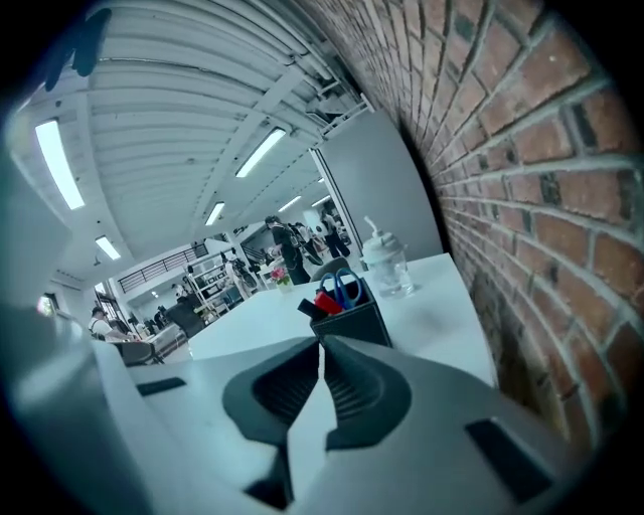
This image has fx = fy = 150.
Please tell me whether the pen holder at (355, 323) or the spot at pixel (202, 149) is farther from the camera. the spot at pixel (202, 149)
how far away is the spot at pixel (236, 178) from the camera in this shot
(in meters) ~2.97 m
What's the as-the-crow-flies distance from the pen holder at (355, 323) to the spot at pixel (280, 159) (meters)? ~4.00 m
